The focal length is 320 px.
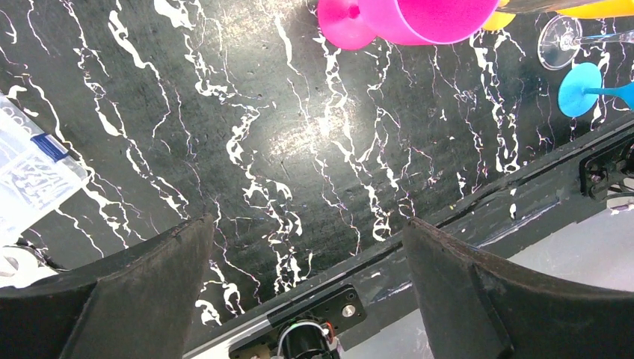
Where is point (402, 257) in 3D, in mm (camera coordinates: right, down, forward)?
(136, 111, 478)

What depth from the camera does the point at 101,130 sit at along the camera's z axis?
1.050 feet

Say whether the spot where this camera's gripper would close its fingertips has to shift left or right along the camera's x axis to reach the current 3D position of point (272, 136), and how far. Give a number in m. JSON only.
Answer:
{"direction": "left", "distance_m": 0.041}

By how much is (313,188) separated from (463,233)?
258 mm

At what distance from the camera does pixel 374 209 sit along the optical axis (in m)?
0.434

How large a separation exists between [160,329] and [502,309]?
0.096 m

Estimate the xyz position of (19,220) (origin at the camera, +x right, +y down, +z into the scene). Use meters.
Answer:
(-0.269, 0.035, 0.295)

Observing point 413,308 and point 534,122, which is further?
point 413,308

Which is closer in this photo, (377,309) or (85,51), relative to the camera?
(85,51)

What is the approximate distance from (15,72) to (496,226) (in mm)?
624

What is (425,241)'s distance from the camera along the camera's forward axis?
122mm

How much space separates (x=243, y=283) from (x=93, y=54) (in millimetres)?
300

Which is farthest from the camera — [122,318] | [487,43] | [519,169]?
[519,169]

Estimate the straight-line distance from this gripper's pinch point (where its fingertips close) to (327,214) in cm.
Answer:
27.1

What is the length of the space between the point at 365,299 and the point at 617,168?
461 millimetres

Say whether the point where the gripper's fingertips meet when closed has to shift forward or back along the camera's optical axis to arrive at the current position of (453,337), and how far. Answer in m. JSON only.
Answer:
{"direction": "back", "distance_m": 0.052}

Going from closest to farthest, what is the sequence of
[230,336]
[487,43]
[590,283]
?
1. [487,43]
2. [230,336]
3. [590,283]

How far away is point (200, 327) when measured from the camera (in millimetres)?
424

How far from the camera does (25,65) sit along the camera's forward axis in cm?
28.8

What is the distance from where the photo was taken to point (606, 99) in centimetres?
47.7

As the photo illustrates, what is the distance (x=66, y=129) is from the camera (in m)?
0.312

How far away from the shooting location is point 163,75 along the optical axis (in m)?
0.319

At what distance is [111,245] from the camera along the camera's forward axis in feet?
1.179

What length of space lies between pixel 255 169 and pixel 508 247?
43.1cm

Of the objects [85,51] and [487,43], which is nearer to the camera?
[85,51]

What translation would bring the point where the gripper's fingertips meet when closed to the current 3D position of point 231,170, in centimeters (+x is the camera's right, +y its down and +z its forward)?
(-8.8, -3.2, 21.8)

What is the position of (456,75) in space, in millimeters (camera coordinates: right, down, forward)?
(182, -133, 402)
